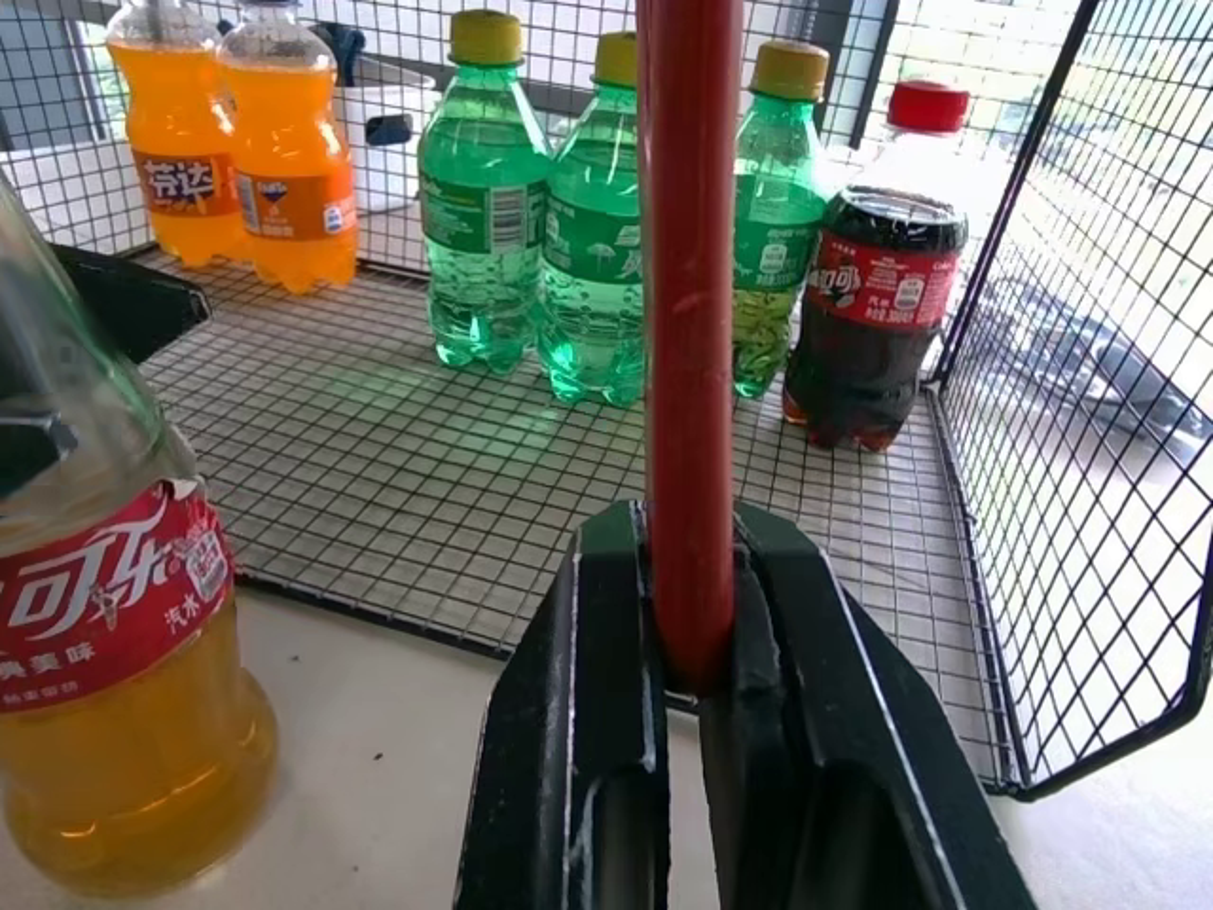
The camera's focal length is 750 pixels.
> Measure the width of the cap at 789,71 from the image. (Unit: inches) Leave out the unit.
1.1
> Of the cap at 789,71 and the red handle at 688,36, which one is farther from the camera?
cap
